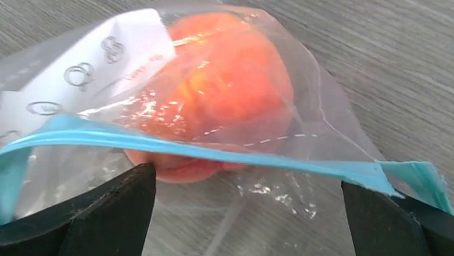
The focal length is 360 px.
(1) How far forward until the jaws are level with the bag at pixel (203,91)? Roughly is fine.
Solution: Approx. 0.02 meters.
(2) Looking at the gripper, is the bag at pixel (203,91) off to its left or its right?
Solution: It's left for the bag at pixel (203,91).
